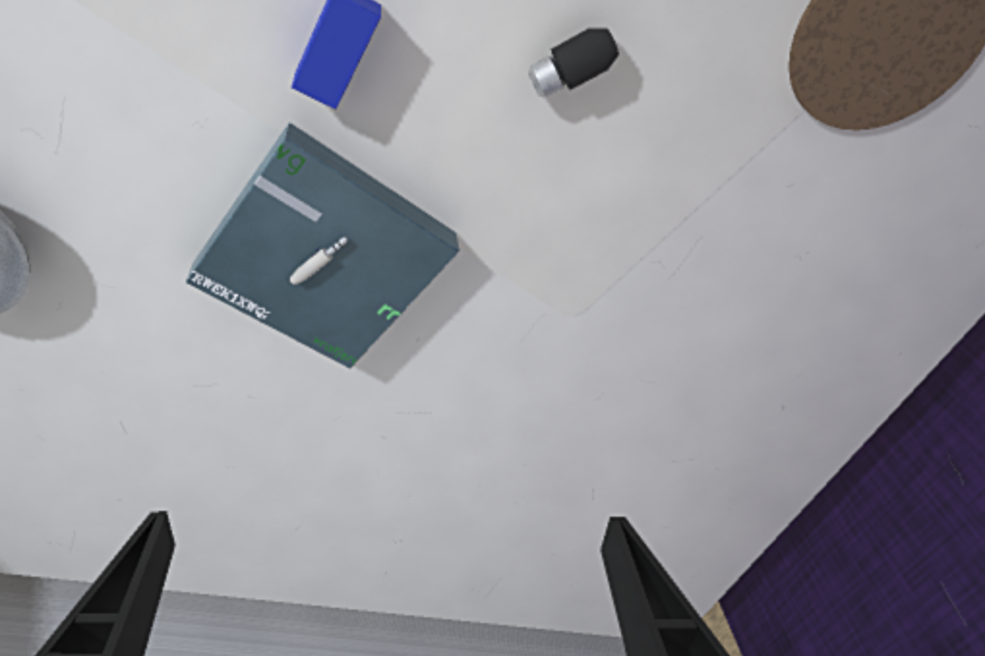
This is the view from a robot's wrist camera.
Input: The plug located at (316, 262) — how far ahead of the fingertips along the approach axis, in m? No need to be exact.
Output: 0.22 m
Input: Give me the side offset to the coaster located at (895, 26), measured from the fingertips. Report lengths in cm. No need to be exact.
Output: right by 24 cm
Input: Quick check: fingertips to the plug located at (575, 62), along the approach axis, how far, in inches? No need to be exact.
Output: 9 in
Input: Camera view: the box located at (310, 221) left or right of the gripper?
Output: left
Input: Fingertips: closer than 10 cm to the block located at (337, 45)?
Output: no
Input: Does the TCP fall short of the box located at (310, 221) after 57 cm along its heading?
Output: no
